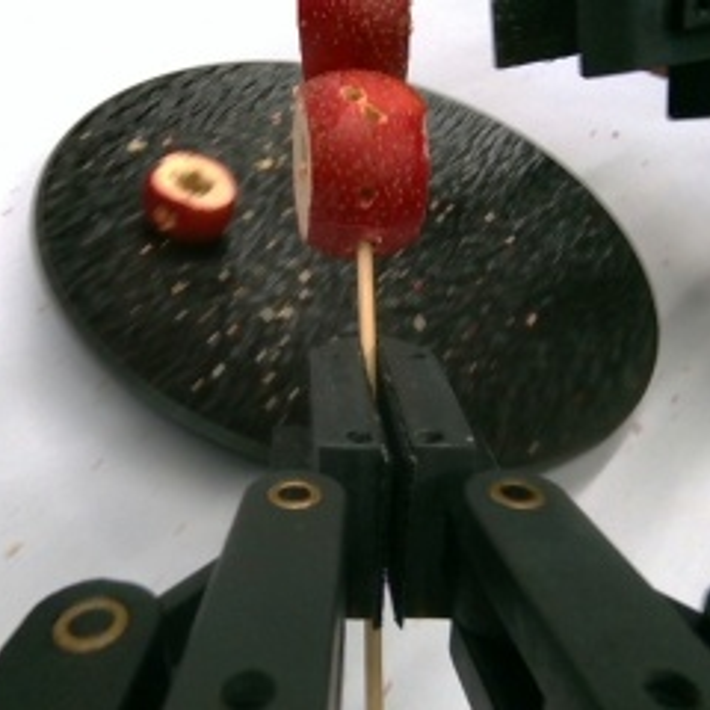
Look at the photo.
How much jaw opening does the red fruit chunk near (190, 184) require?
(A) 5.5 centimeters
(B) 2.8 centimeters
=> (B) 2.8 centimeters
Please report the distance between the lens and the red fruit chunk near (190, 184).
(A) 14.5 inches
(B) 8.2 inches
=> (B) 8.2 inches
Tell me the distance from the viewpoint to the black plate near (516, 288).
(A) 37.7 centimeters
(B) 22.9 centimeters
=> (B) 22.9 centimeters
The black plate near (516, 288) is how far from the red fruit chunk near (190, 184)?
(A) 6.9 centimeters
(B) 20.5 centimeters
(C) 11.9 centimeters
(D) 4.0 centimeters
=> (C) 11.9 centimeters
